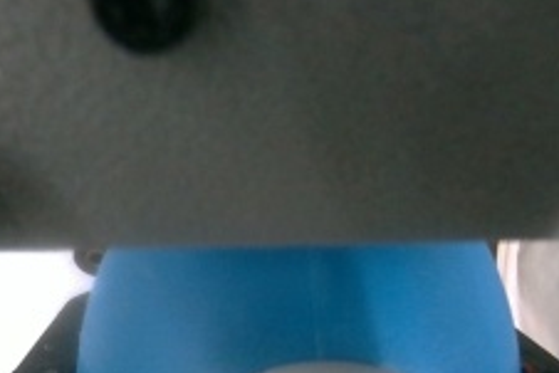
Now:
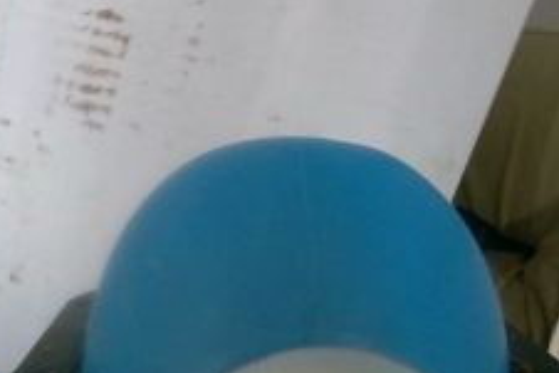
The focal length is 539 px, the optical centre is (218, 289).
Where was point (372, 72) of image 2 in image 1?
hidden
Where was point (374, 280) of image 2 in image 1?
moved
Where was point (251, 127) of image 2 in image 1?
hidden
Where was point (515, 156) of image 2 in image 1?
hidden
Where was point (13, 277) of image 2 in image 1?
out of view
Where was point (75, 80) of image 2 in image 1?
out of view
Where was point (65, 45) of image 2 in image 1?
out of view
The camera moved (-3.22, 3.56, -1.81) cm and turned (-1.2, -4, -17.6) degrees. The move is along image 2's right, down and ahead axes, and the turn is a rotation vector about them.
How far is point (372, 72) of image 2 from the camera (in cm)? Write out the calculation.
In image 1: hidden, so can't triangulate
Depth by eye ≈ 32.5 cm
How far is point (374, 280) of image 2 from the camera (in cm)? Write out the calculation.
In image 1: it moved, so can't triangulate
Depth by eye ≈ 7.6 cm
